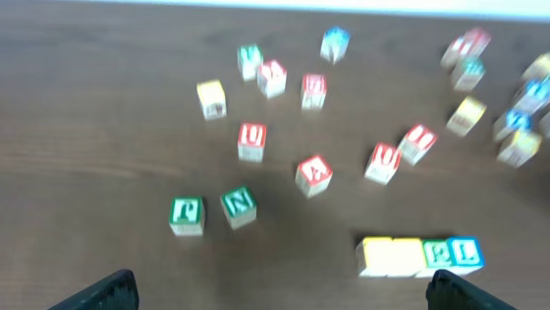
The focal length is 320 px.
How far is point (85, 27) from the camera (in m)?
0.497
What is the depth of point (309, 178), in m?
0.350
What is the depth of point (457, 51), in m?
0.490
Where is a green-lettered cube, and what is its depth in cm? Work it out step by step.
Location: (185, 216)
Endpoints: (186, 197), (186, 235)
Size in the image = 235 - 197 = 38 px
Actual size ≈ 4.0 cm
Distance = focal length × actual size / size in the image = 320 × 4.0 / 38 = 33.7 cm
